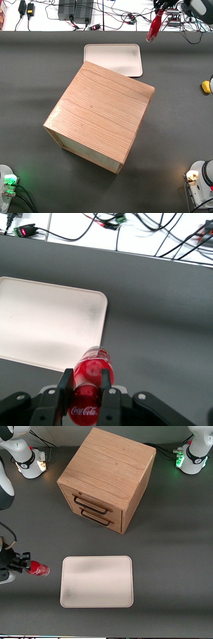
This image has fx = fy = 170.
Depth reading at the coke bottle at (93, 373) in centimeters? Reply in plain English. I'd say 16.5 centimetres.
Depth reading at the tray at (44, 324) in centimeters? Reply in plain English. I'd say 54.0 centimetres.
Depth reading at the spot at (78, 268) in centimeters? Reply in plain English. I'd say 53.7 centimetres.
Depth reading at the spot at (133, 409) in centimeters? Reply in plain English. I'd say 9.9 centimetres.
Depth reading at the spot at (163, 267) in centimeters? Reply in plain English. I'd say 52.8 centimetres.
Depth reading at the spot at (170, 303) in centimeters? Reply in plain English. I'd say 52.7 centimetres.
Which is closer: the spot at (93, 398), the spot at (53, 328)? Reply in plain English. The spot at (93, 398).
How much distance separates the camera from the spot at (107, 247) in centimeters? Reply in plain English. Depth: 54.3 centimetres.
